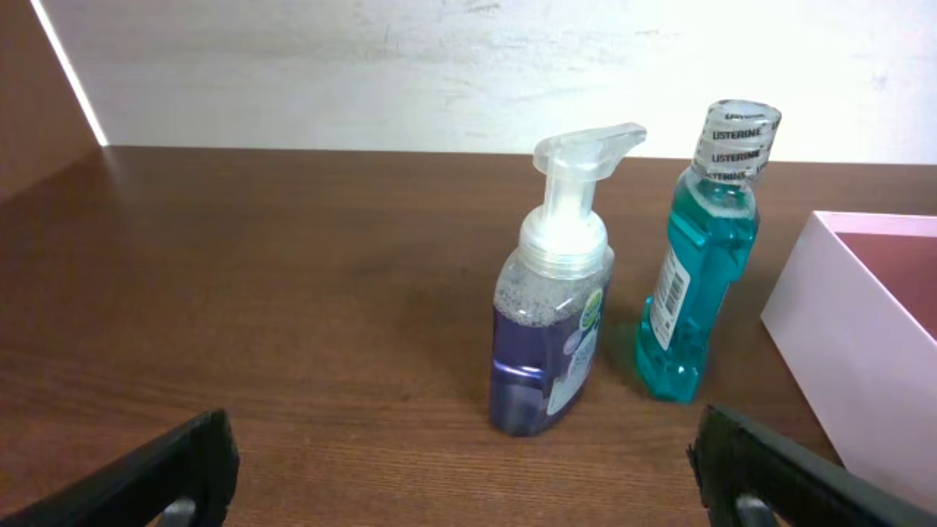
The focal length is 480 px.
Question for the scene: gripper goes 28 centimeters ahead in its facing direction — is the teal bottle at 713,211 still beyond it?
No.

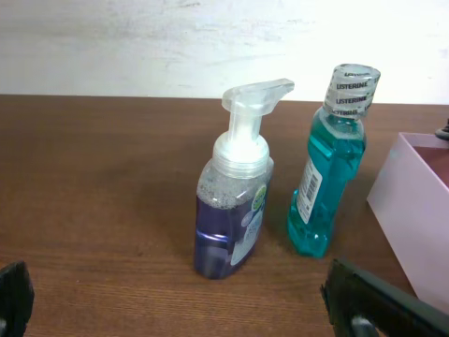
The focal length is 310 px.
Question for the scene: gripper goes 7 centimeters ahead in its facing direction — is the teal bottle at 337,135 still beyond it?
Yes.

